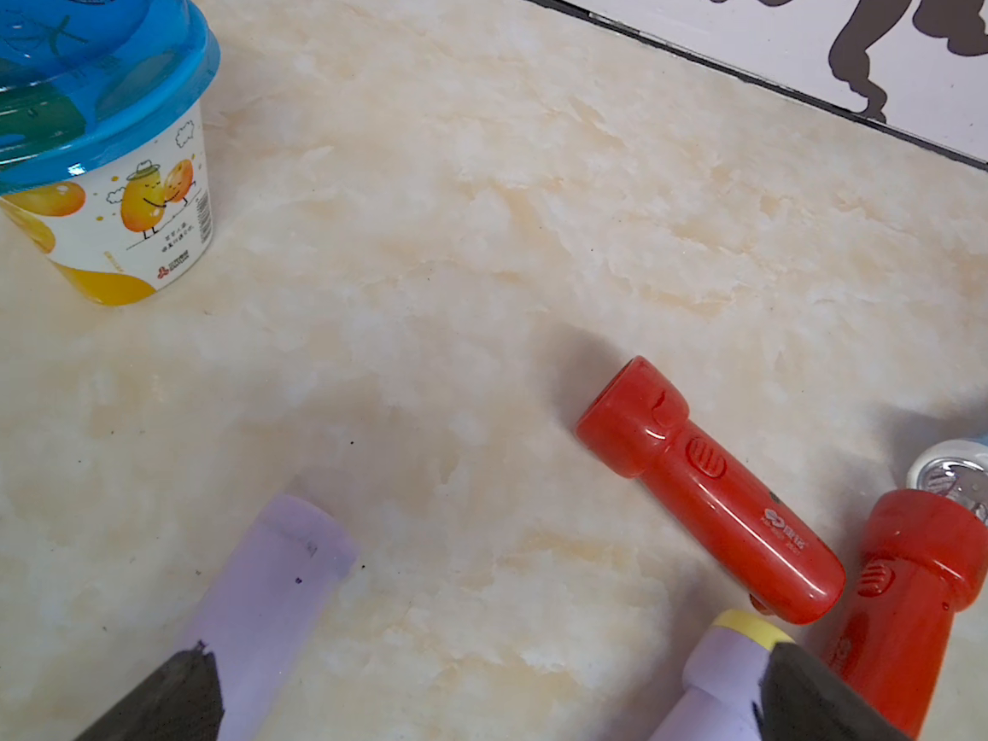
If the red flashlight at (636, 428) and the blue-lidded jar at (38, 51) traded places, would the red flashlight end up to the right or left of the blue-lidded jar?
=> left
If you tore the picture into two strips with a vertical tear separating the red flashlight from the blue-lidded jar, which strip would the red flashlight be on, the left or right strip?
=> right
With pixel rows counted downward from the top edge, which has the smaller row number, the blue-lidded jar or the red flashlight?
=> the blue-lidded jar
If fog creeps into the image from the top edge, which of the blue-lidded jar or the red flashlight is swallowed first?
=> the blue-lidded jar
